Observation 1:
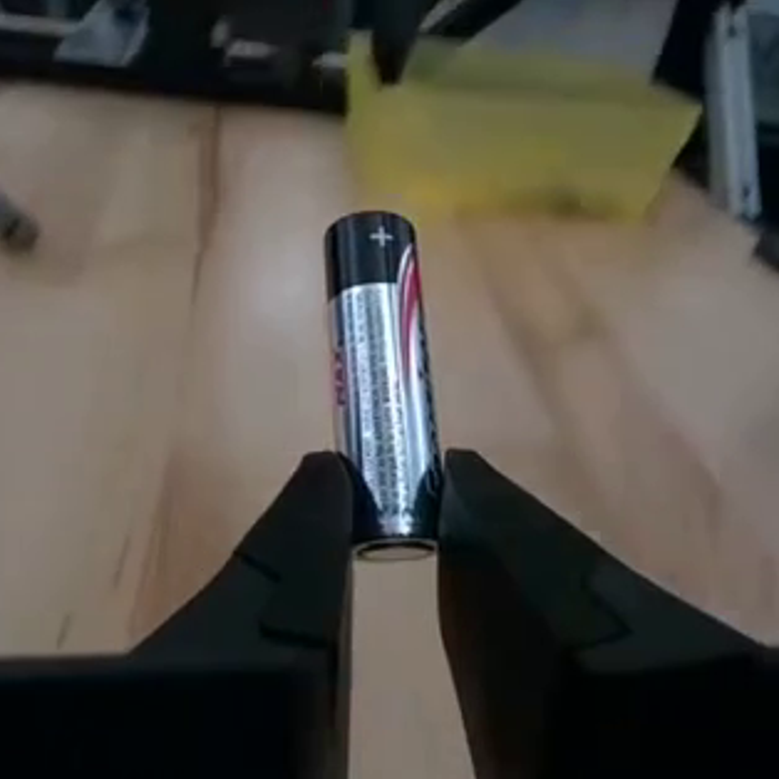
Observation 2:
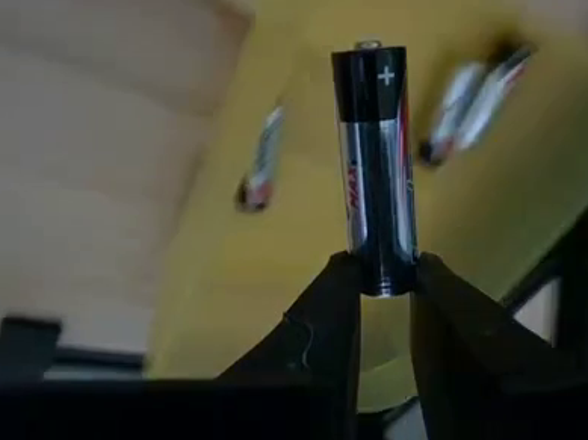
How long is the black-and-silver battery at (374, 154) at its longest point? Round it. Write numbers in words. two inches
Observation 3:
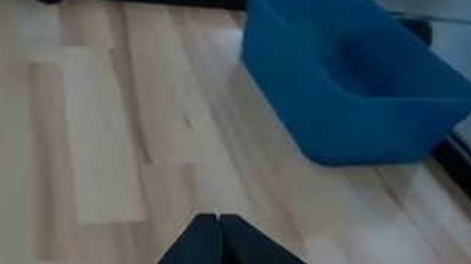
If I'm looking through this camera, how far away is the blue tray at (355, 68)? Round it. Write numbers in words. nineteen inches
